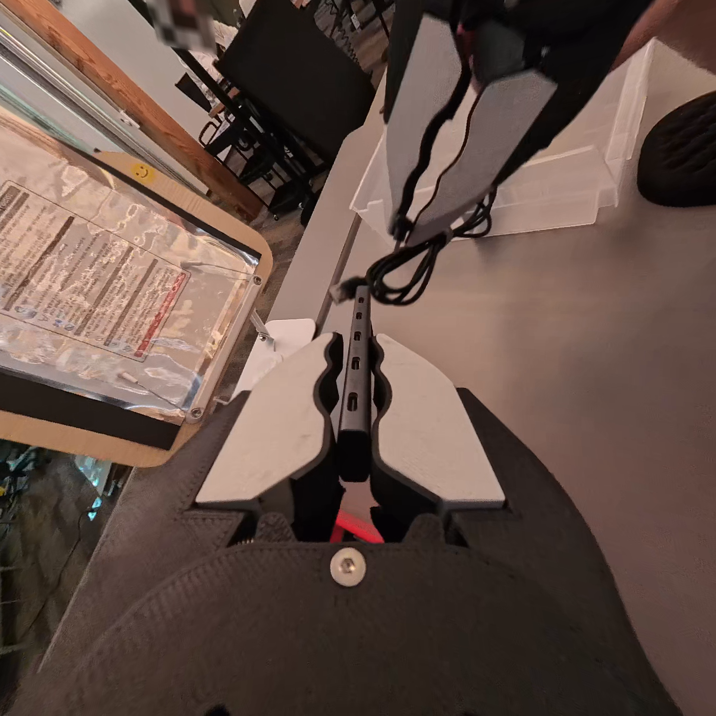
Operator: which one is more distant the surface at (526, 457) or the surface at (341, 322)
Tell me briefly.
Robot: Probably the surface at (341, 322).
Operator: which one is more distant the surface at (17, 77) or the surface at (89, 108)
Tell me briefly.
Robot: Probably the surface at (89, 108).
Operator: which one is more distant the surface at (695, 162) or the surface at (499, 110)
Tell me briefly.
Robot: Probably the surface at (695, 162).
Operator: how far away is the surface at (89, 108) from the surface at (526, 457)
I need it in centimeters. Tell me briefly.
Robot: approx 520.0 cm
